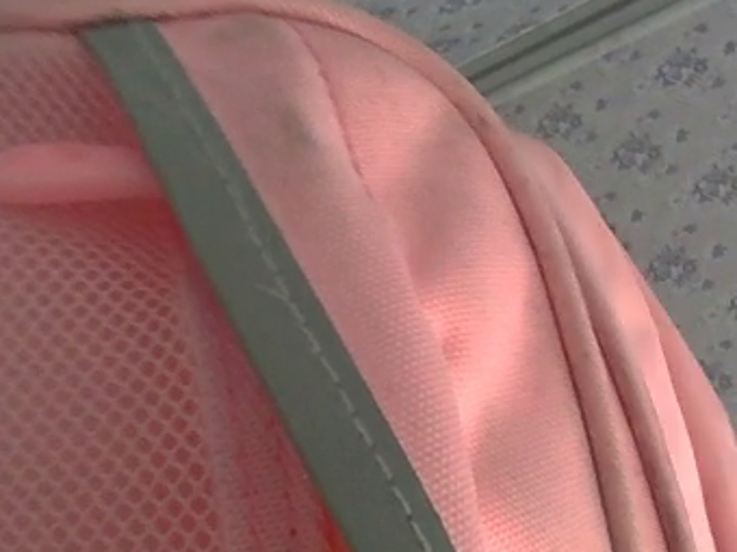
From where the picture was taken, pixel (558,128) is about 87 cm away.
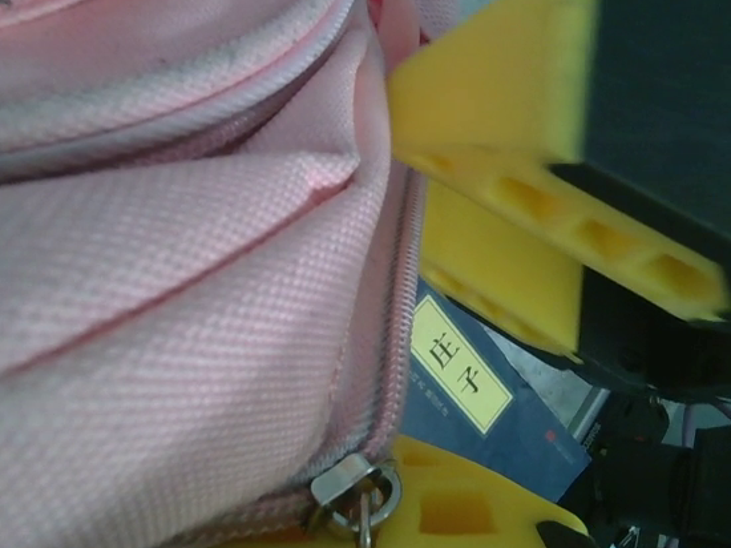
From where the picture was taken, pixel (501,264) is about 13 cm away.
